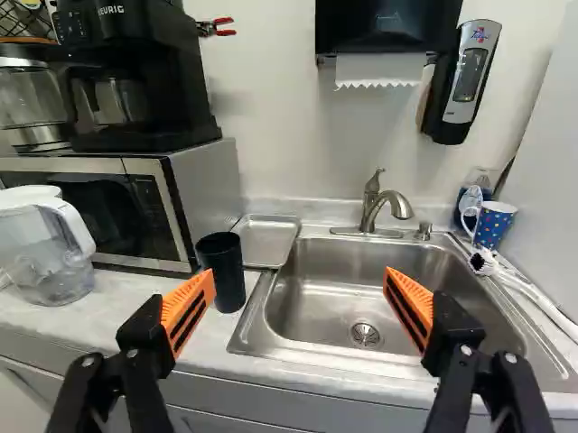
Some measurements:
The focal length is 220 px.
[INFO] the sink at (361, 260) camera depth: 77 cm
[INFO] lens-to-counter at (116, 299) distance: 52 cm
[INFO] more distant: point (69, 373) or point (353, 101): point (353, 101)
